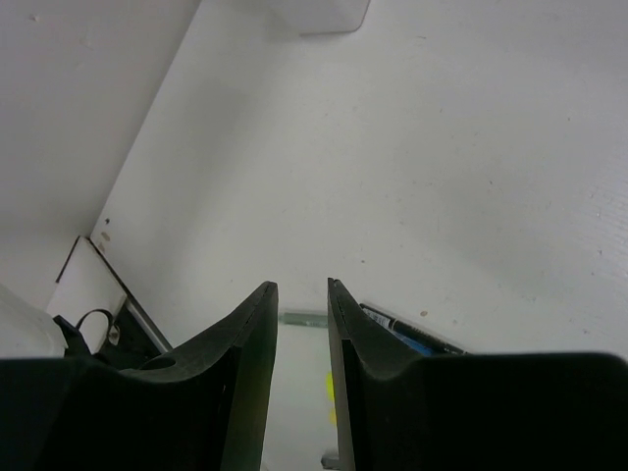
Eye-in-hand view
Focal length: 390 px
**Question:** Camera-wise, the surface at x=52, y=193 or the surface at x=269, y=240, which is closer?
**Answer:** the surface at x=269, y=240

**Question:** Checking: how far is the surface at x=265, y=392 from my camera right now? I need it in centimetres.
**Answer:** approximately 11.5 cm

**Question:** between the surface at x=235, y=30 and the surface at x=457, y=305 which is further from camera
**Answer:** the surface at x=235, y=30

